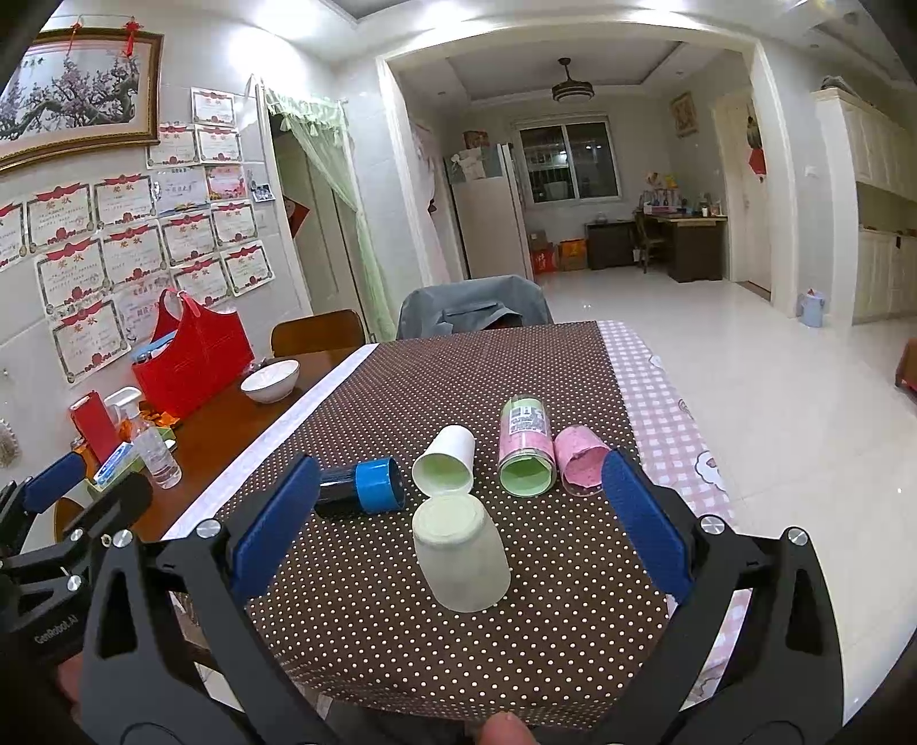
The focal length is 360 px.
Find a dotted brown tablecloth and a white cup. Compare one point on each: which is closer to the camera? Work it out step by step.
Dotted brown tablecloth: at (400, 630), depth ~ 25.0 cm
White cup: at (446, 467), depth ~ 41.7 cm
Comparison: 25.0 < 41.7
Closer: dotted brown tablecloth
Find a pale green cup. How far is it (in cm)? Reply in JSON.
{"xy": [462, 558], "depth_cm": 24.0}
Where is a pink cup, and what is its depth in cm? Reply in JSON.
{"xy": [579, 461], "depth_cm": 35.5}
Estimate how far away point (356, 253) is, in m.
2.54
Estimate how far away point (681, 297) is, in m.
2.99
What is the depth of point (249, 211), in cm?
136.0
